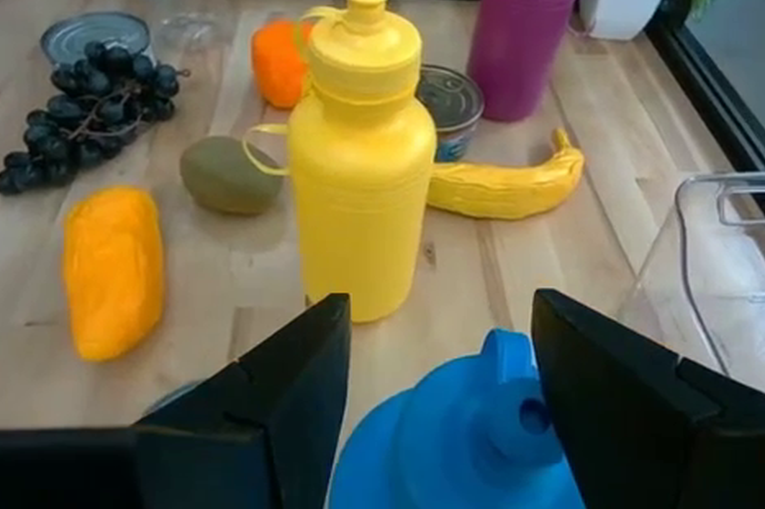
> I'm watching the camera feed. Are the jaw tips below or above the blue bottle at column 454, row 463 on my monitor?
Above.
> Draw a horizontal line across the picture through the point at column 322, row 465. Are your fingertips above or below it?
Above.
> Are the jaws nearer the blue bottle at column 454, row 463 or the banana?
The blue bottle.
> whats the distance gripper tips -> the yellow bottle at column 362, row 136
14.1 cm.
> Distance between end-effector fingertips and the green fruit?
27.8 cm.
